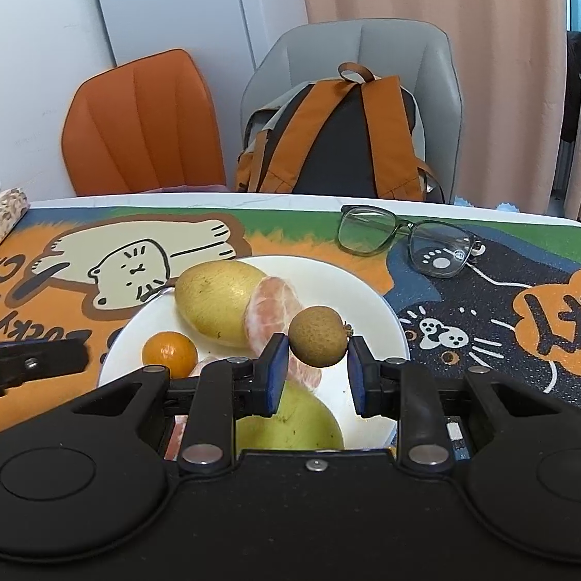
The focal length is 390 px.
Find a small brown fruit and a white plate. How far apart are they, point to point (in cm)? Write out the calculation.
Small brown fruit: at (318, 335), depth: about 13.1 cm
White plate: at (321, 284), depth: about 27.7 cm
Difference in the image plane: about 0.6 cm
Depth difference = 27.7 - 13.1 = 14.6 cm
Straight-line distance = sqrt(difference in the image plane^2 + depth difference^2) = sqrt(0.6^2 + 14.6^2) = 14.6 cm
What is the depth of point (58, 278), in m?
0.396
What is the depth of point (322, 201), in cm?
43.3
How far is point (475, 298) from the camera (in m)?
0.288
